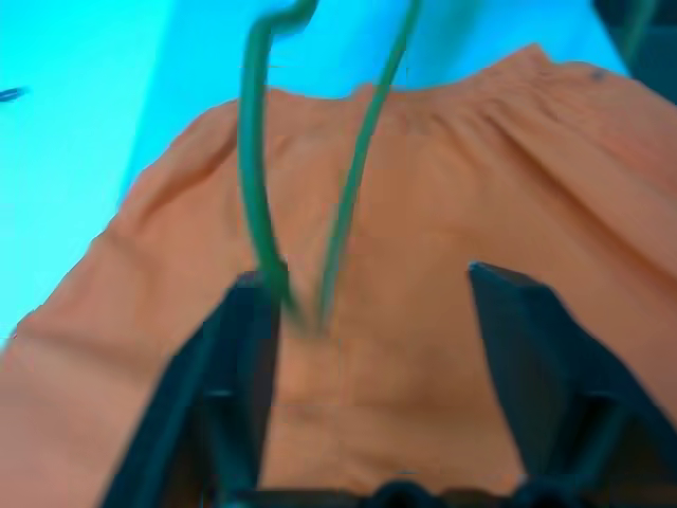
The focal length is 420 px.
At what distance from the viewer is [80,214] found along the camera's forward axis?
1.107 feet

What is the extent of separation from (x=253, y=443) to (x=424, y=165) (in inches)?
8.28

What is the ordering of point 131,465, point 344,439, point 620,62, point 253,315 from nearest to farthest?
point 131,465 → point 253,315 → point 344,439 → point 620,62

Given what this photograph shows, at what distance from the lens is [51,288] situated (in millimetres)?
306

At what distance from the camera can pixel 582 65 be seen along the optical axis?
0.806 ft

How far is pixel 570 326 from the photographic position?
0.235ft

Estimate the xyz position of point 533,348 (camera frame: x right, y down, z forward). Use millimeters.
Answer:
(35, 16, 72)

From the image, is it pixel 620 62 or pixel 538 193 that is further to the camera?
pixel 620 62

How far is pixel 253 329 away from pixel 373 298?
0.493 feet

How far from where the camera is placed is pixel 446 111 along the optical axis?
0.271 metres

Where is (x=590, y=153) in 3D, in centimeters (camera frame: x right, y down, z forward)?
(13.5, -5.4, 21.5)

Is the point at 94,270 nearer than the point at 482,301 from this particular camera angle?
No

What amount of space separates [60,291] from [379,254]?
0.219 metres

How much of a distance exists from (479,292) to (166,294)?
0.216 metres

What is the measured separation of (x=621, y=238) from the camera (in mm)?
192

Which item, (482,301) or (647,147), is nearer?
(482,301)

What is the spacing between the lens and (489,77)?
27.4cm

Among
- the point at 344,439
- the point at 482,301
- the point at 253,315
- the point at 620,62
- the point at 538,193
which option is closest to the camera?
the point at 253,315

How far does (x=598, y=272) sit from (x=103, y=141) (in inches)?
15.73

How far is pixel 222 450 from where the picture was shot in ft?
0.217

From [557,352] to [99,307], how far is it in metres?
0.278

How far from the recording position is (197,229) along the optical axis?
280 millimetres

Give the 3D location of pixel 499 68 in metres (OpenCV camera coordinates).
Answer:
(0.111, -0.125, 0.274)
